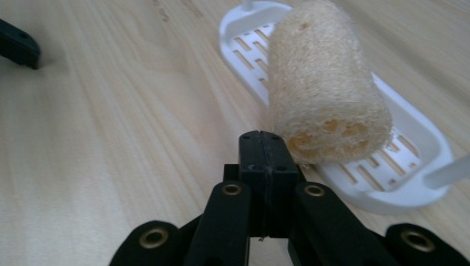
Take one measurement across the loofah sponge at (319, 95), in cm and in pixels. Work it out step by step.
Physical size ~ 8.2 cm
Edge pixels: (286, 17), (347, 161)
Size in the image = sqrt((347 - 286)**2 + (161 - 17)**2) = 156 px
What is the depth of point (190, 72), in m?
0.165
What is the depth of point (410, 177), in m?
0.120
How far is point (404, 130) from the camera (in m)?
0.143
